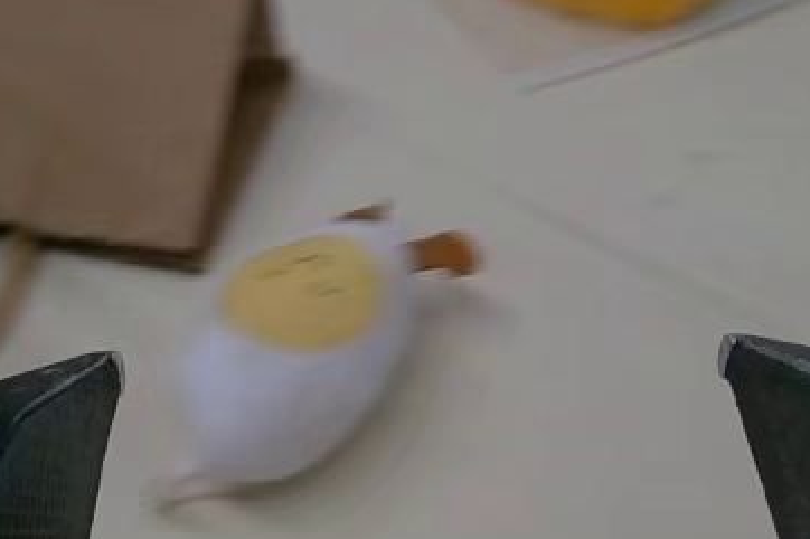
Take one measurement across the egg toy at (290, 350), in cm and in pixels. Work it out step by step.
True size: about 10.7 cm
Edge pixels: (183, 499), (388, 217)
Apparent size = sqrt((388 - 183)^2 + (499 - 217)^2) = 349 px
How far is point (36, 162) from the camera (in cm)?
32.0
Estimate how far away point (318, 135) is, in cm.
38.2
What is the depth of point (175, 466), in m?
0.257
